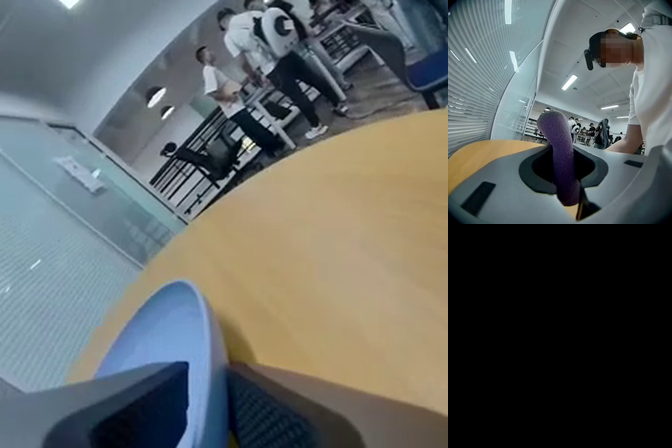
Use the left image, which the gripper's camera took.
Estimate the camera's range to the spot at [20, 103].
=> ~2.0 meters
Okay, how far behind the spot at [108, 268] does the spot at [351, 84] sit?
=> ~1.3 meters
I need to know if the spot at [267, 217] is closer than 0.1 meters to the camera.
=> Nope
